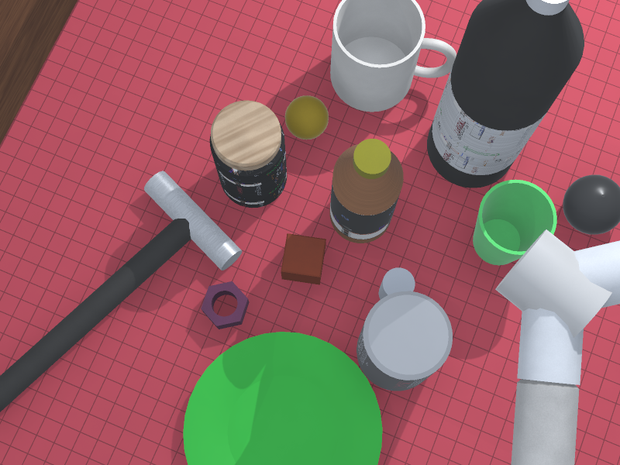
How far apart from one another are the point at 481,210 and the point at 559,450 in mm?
235

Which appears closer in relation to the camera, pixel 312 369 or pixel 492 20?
pixel 492 20

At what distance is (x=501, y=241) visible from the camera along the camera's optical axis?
2.865 ft

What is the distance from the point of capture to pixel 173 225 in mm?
856

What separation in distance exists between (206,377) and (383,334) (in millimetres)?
183

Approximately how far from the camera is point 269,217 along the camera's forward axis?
883mm

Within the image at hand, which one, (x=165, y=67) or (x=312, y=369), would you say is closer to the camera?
(x=312, y=369)

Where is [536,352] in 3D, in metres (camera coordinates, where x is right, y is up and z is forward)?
(0.163, -0.086, 0.651)

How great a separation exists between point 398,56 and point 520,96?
0.27 metres

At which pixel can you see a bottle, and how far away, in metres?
[365,191], 0.749 metres

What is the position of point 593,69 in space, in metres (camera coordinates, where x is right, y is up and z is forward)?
(0.289, 0.166, 0.924)

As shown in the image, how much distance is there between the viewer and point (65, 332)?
0.83m

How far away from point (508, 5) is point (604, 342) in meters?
0.37

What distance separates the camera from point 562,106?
913 millimetres

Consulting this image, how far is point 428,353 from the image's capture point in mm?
740

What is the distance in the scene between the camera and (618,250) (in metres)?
0.65

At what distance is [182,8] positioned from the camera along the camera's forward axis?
3.084 feet

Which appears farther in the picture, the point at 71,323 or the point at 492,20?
the point at 71,323

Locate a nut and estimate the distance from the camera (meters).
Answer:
(216,294), 0.845 meters
